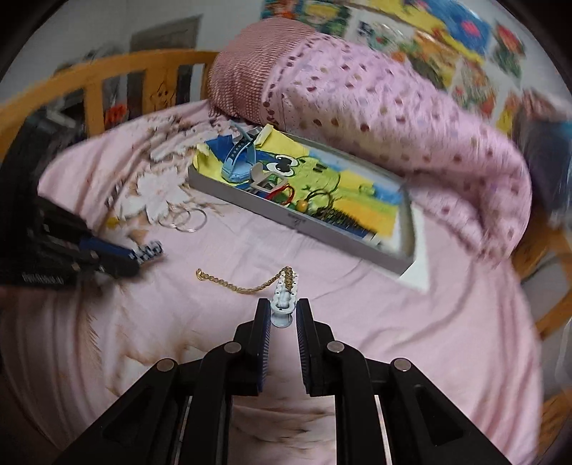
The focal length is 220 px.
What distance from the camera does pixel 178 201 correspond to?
0.285 m

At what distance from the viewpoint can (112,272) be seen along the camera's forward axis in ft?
0.471

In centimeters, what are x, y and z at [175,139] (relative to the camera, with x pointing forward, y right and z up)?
(39.6, -23.2, 24.0)

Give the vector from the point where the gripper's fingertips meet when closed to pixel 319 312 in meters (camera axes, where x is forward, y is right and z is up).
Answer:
(0.086, 0.037, -0.027)

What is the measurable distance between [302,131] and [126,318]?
49.7 centimetres

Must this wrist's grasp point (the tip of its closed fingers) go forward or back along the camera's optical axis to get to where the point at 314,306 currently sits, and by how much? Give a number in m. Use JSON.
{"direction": "forward", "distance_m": 0.090}

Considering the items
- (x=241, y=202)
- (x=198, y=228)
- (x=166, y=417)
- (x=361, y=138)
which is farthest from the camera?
(x=361, y=138)

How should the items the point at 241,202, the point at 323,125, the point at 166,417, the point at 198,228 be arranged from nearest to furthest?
the point at 166,417
the point at 198,228
the point at 241,202
the point at 323,125

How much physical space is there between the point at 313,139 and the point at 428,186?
29.4cm

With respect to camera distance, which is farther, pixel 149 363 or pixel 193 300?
pixel 193 300

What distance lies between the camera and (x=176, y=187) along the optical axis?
302 millimetres

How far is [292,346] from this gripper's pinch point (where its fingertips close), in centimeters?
7.7

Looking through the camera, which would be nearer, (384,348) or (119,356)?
(119,356)

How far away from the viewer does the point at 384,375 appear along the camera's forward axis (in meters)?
0.066

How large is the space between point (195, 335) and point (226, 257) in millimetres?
95

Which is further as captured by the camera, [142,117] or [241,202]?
[142,117]

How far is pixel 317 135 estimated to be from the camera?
17.67 inches

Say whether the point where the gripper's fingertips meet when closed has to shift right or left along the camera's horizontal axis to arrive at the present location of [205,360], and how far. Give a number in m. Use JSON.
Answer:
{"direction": "left", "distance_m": 0.029}

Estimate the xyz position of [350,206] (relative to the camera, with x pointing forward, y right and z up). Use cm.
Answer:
(35.5, 11.5, 7.2)

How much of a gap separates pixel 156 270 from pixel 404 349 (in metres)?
0.278

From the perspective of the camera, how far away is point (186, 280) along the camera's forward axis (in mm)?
208

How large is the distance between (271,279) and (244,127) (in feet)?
1.553

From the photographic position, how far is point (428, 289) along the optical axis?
0.262 metres

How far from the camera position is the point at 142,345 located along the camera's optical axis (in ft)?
0.500

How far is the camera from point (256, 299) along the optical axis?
0.698ft

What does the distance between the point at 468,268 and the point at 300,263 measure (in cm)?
34.0

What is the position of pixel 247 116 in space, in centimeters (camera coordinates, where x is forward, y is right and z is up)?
(50.8, -9.3, 35.5)
